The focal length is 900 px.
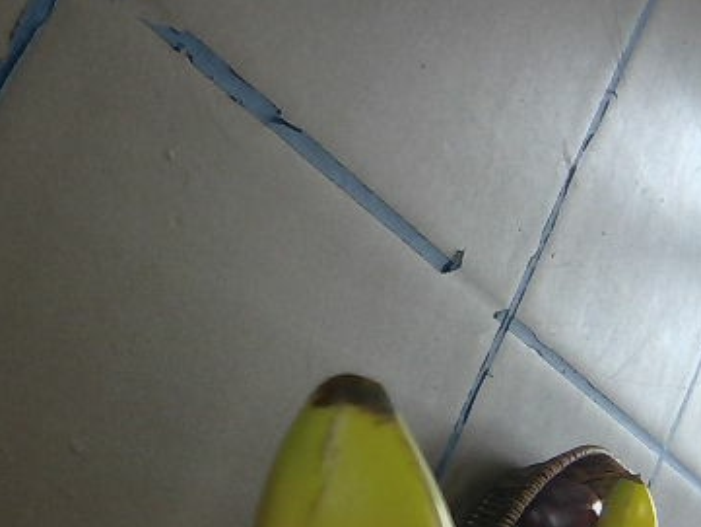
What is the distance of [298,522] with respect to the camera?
0.541ft

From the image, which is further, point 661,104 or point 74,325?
point 661,104

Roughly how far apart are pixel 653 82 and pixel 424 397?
307 millimetres

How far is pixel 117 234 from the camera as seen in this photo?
0.350 meters

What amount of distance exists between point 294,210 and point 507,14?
0.619 ft

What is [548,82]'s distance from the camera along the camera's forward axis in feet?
1.872

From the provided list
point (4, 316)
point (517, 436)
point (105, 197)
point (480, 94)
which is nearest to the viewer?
point (4, 316)

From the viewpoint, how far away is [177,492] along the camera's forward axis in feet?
1.352

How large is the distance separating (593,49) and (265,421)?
0.334 metres

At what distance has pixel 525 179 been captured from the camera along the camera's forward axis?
1.901 ft

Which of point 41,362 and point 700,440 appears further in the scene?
point 700,440

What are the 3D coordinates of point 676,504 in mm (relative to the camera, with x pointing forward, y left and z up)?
(985, -342, -254)

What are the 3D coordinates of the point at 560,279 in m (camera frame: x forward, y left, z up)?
(0.652, -0.147, -0.011)

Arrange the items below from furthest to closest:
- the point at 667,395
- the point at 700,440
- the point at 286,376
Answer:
the point at 700,440
the point at 667,395
the point at 286,376

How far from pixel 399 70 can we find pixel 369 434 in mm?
309

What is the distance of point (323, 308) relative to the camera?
45.9cm

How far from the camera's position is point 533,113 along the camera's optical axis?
0.566m

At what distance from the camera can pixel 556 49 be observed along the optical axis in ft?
1.865

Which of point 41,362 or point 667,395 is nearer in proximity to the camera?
point 41,362

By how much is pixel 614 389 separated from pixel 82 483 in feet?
1.727

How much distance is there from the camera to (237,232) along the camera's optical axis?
1.312ft

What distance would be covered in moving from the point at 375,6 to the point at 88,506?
0.861 ft

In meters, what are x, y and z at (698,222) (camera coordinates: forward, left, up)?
(0.828, -0.307, 0.036)
